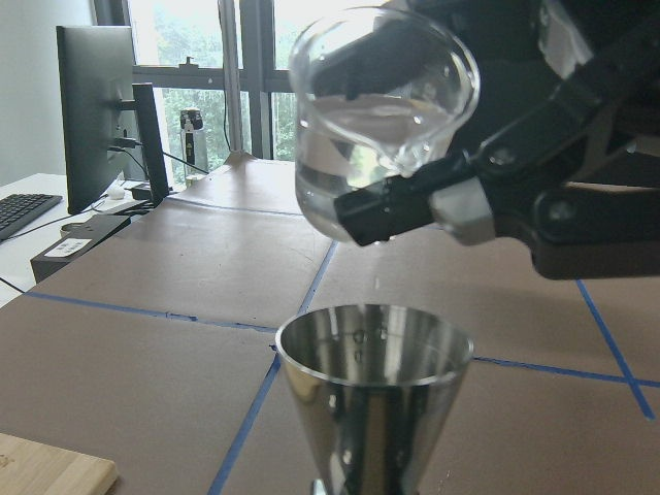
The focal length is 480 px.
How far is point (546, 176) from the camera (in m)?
0.118
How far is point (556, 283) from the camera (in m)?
0.747
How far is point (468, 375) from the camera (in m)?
0.544
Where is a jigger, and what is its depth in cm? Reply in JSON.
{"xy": [378, 401], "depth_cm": 17.1}
